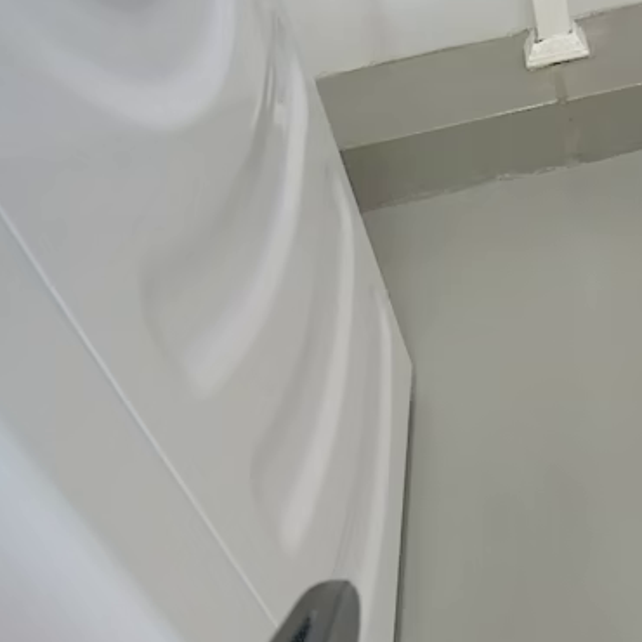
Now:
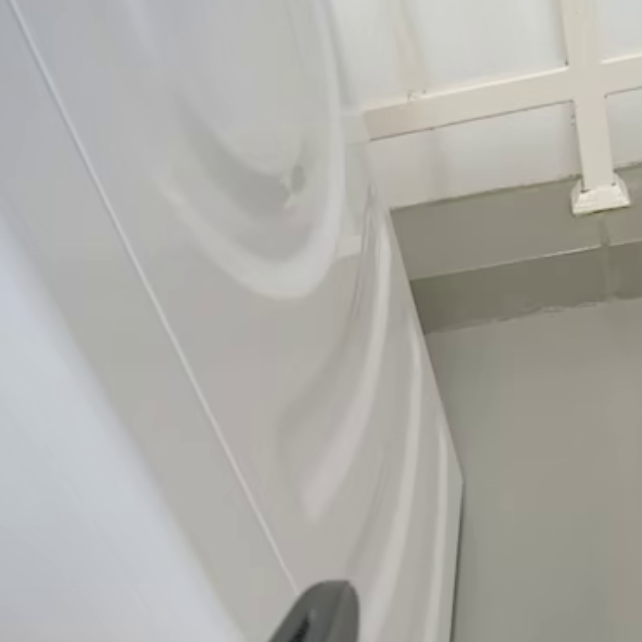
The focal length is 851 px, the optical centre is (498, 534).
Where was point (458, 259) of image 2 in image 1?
[399, 124]
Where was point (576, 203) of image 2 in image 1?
[530, 56]
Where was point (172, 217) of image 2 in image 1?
out of view
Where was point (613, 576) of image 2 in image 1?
[578, 464]
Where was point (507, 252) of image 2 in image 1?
[454, 113]
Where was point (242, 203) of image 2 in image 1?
out of view
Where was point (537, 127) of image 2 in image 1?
out of view
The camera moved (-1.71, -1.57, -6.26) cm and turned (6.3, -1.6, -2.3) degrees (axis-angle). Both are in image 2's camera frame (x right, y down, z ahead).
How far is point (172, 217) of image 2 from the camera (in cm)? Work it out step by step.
In image 1: out of view, so can't triangulate
Estimated depth: about 31.0 cm
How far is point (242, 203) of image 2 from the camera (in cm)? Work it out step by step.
In image 1: out of view, so can't triangulate
Estimated depth: about 38.0 cm
